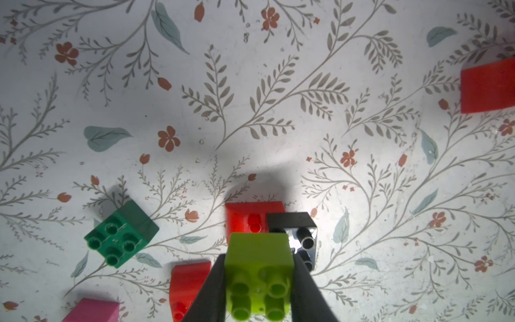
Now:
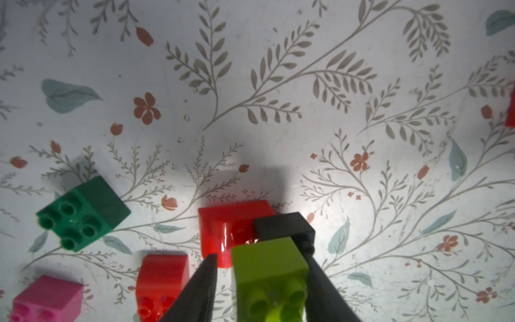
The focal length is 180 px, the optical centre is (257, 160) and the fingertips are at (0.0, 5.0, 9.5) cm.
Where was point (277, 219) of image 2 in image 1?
[283, 217]
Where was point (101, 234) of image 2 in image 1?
[138, 249]
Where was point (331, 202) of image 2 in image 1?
[329, 197]
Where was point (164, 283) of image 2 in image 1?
[194, 288]
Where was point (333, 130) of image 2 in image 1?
[322, 135]
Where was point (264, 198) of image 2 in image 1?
[272, 201]
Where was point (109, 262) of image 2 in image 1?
[141, 277]
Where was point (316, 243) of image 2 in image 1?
[321, 235]
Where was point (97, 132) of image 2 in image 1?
[129, 163]
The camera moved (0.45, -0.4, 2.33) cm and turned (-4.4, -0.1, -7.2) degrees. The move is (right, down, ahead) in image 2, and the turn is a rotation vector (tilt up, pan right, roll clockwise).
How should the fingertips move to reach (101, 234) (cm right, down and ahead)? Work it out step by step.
Same point in image 1: (138, 249)
Lens distortion: small
Without the rotation = (138, 249) rotated by (4.4, 0.1, 7.2) degrees = (133, 217)
Disparity in x = 133 - 101 = 32 px
Pixels from centre = 133 - 257 = -124 px
Depth = (focal length * move right - pixels from centre * move ahead) / disparity = (180 * 0.45 - (-124) * 2.33) / 32 = (81 - (-288.92)) / 32 = 369.92 / 32 = 11.6 cm
Right of the camera: about -10.1 cm
Down from the camera: about 4.5 cm
From the fingertips = (right, down, depth) - fingertips = (-10.1, 4.5, 11.6) - (0.0, 5.0, 9.5) = (-10.1, -0.5, 2.1) cm
Is that point where the fingertips would close? no
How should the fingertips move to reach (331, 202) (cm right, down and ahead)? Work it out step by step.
Same point in image 1: (329, 197)
Lens distortion: small
Without the rotation = (329, 197) rotated by (4.4, 0.1, 7.2) degrees = (324, 191)
Disparity in y = 191 - 202 = -11 px
Pixels from centre = 191 - 160 = 31 px
Depth = (focal length * move down - pixels from centre * move ahead) / disparity = (180 * (-0.4) - 31 * 2.33) / (-11) = (-72 - 72.23) / (-11) = -144.23 / (-11) = 13.1 cm
Right of the camera: about 5.4 cm
Down from the camera: about 2.9 cm
From the fingertips = (right, down, depth) - fingertips = (5.4, 2.9, 13.1) - (0.0, 5.0, 9.5) = (5.4, -2.1, 3.6) cm
Is that point where the fingertips would close? no
